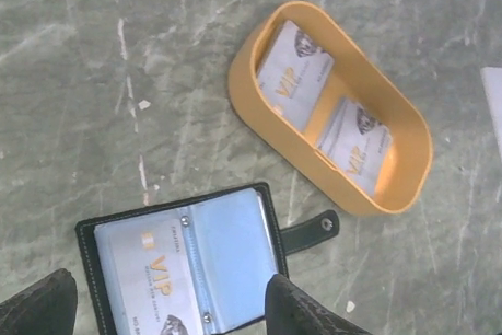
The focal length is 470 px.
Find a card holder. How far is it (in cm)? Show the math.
Pixel: (182, 257)
Edges: (200, 196), (231, 330)
Size in pixels = √((231 - 200)² + (330 - 196)²) = 138 px
True size ≈ 10.1 cm
Distance = focal length · true size / size in pixels = 470 · 10.1 / 138 = 34.4 cm
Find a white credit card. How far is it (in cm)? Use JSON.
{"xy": [147, 246], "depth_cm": 31.9}
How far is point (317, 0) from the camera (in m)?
0.423
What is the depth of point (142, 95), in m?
0.341
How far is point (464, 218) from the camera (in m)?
0.488
